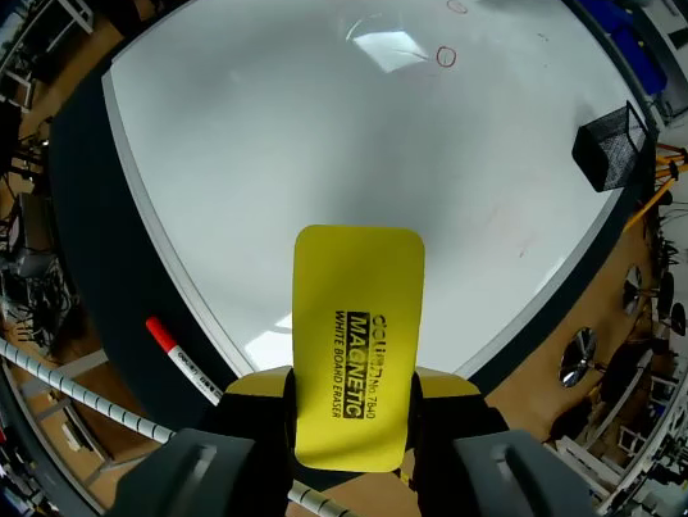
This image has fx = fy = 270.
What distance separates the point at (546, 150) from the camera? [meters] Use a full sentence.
From where the picture was taken, the point at (546, 150) is about 0.226 m away.
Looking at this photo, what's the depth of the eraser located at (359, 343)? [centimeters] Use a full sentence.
From where the picture was taken, the eraser located at (359, 343) is about 9.1 cm away.
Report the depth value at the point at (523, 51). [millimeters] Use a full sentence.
From the lens, the point at (523, 51) is about 223 mm away.
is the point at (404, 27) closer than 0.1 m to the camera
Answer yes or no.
No.
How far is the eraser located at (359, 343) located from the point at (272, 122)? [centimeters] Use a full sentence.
The actual distance between the eraser located at (359, 343) and the point at (272, 122) is close to 20.4 cm.
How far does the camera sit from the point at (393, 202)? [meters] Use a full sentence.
The distance between the lens and the point at (393, 202) is 0.218 m.
